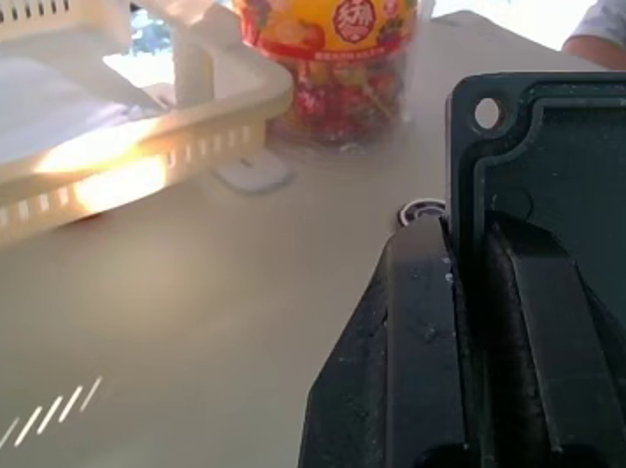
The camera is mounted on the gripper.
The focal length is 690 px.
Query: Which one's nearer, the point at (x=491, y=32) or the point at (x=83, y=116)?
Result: The point at (x=83, y=116)
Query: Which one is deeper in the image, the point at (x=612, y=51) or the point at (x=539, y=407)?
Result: The point at (x=612, y=51)
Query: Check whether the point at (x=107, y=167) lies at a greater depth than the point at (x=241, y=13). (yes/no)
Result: No
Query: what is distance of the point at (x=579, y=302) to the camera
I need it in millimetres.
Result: About 69 mm
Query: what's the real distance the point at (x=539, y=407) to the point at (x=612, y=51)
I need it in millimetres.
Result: About 1050 mm
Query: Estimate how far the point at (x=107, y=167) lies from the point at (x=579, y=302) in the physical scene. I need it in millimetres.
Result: About 323 mm
